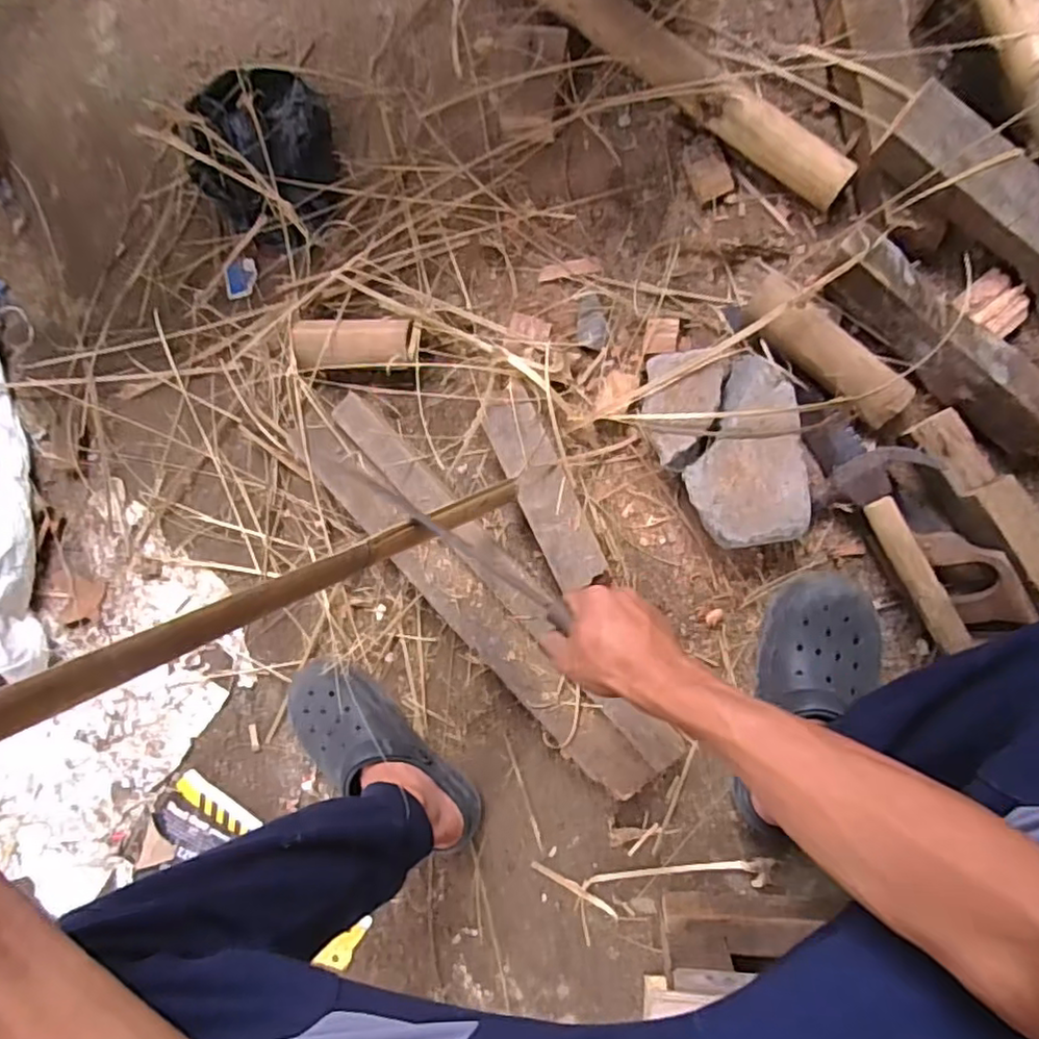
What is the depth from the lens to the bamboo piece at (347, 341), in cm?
75.9
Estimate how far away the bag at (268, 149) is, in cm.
75.4
